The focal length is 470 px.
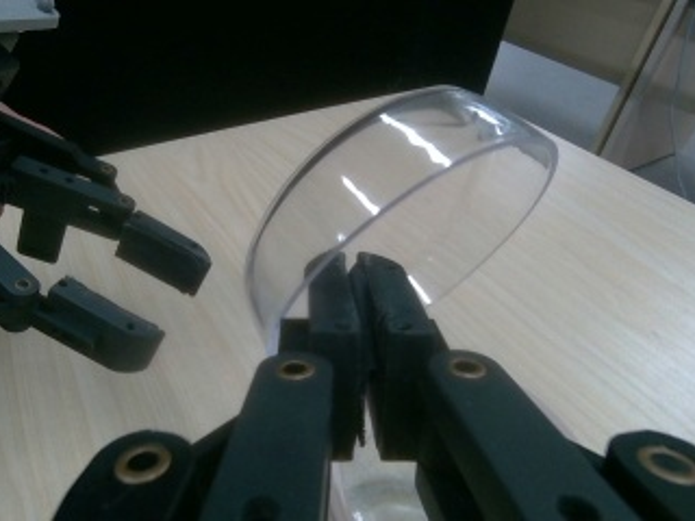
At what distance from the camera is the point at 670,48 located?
1315mm

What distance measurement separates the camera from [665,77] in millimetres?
1356

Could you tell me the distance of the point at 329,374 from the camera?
68 mm

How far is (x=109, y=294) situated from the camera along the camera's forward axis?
28.3cm

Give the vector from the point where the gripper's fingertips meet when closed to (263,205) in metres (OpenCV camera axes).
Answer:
(-0.066, -0.050, 0.257)

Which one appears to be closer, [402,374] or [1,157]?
[402,374]

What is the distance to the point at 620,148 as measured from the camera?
148.1cm

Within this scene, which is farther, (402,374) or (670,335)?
(670,335)

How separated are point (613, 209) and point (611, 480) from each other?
1.334 feet

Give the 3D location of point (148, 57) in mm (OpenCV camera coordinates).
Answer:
(-304, -311, 695)

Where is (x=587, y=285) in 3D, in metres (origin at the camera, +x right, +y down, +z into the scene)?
(0.161, 0.017, 0.334)

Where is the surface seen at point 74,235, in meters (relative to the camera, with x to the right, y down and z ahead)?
(-0.194, -0.018, 0.320)

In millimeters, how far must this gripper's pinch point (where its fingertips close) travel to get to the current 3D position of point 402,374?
40

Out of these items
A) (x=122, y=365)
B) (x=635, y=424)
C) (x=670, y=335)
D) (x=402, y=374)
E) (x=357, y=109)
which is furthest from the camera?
(x=357, y=109)

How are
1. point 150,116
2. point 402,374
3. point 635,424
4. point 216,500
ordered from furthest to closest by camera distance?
point 150,116
point 635,424
point 402,374
point 216,500

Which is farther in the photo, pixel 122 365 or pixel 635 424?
pixel 635 424

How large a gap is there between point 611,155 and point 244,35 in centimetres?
119.4

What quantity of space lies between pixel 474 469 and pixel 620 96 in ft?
5.35

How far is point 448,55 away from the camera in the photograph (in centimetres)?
112.1

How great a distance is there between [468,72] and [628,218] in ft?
2.96

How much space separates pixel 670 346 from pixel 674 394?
1.48 inches

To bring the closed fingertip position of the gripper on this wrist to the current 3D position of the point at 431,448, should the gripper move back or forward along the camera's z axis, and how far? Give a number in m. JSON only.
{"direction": "back", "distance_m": 0.043}

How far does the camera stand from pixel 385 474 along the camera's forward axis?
8.55 inches

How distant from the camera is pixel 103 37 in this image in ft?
2.11

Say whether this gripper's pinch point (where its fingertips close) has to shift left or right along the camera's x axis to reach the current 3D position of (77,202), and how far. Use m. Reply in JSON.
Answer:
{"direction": "left", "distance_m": 0.112}

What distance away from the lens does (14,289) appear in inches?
5.42

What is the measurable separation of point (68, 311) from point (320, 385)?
0.12 m
